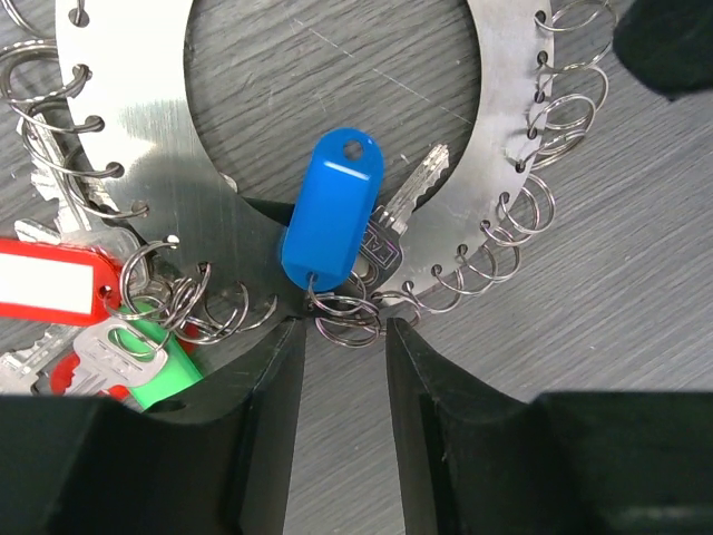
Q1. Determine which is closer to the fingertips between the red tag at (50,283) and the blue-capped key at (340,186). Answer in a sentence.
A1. Checking the red tag at (50,283) against the blue-capped key at (340,186), the one nearer my gripper is the blue-capped key.

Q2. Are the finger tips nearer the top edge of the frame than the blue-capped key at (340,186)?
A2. No.

